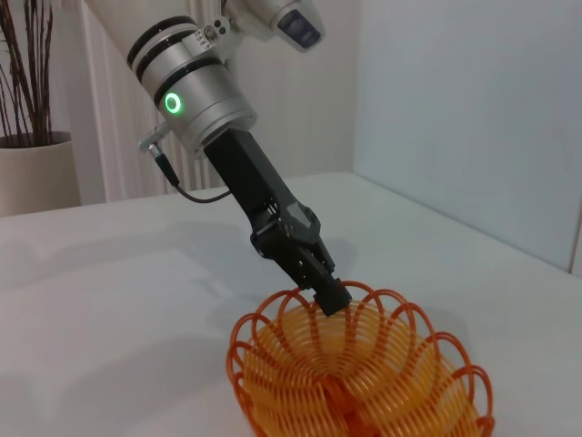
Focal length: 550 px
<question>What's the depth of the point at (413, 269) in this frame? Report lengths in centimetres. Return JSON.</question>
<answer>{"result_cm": 56.8}</answer>
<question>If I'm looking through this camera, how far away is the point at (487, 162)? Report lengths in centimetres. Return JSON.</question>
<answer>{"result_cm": 65.3}</answer>
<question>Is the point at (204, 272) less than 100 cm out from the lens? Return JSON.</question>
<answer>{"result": true}</answer>
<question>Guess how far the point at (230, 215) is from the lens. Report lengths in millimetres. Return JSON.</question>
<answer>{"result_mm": 722}</answer>
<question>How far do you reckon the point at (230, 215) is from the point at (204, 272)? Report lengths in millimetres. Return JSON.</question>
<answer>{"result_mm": 169}</answer>
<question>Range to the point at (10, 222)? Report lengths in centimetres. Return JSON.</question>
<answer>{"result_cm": 70.7}</answer>
